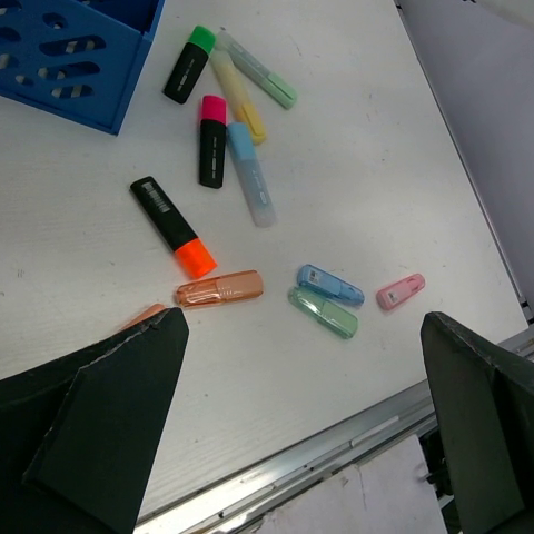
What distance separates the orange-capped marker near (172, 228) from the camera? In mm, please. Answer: The orange-capped marker near (172, 228) sits about 396 mm away.
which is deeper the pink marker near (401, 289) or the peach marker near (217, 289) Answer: The pink marker.
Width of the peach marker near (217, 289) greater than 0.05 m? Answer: no
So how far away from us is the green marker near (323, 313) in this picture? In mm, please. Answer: The green marker near (323, 313) sits about 465 mm away.
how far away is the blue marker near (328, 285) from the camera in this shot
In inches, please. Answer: Its depth is about 18.8 in.
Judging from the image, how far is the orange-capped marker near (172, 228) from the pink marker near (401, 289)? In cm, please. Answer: Looks like 28.1 cm.
